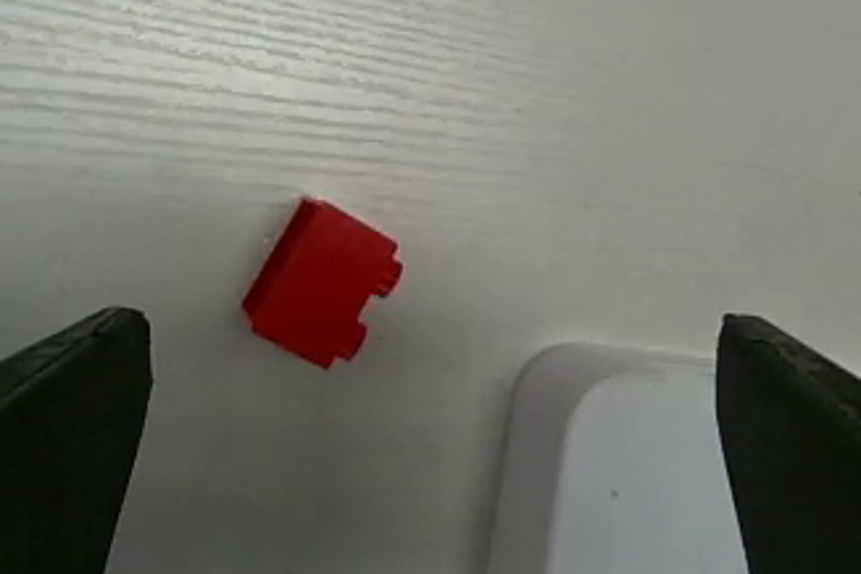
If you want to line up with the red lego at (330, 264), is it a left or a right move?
With the gripper as reference, the red lego at (330, 264) sits to the left.

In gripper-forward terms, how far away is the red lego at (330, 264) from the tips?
The fingertips would draw even with the red lego at (330, 264) after a forward move of 5.1 cm.

